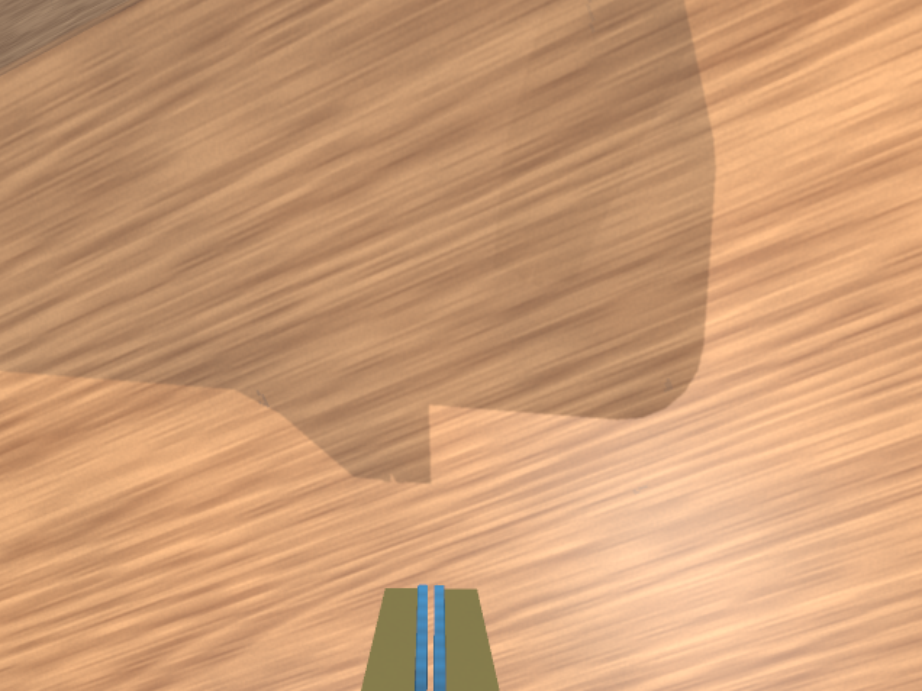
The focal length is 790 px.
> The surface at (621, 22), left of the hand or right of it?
right
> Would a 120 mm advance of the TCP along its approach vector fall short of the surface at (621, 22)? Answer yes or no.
No
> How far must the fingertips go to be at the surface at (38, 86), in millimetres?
132
